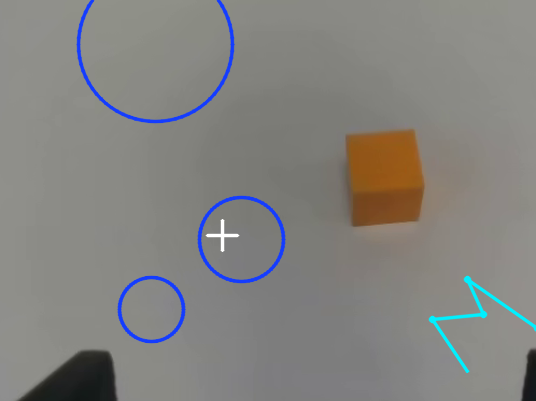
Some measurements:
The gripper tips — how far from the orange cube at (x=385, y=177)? 219 mm
